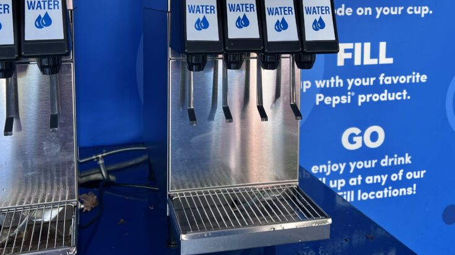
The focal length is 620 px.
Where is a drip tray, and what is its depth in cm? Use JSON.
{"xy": [245, 218], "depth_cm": 116.2}
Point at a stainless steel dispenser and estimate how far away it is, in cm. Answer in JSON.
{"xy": [257, 103], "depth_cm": 123.3}
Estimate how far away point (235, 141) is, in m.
1.24
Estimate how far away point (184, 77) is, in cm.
120.3
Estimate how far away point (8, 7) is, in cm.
102.7
